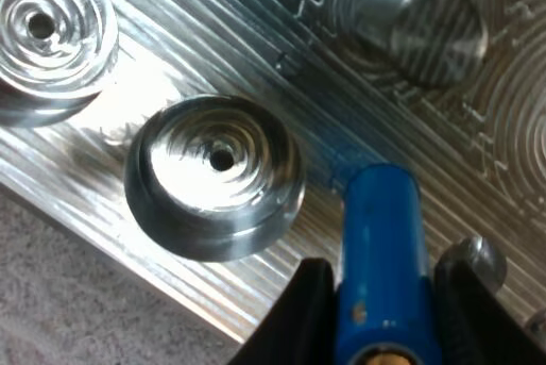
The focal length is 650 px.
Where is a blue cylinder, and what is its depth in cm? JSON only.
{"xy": [386, 314], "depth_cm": 9.3}
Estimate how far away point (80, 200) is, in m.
0.149
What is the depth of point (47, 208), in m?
0.149
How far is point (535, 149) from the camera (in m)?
0.159
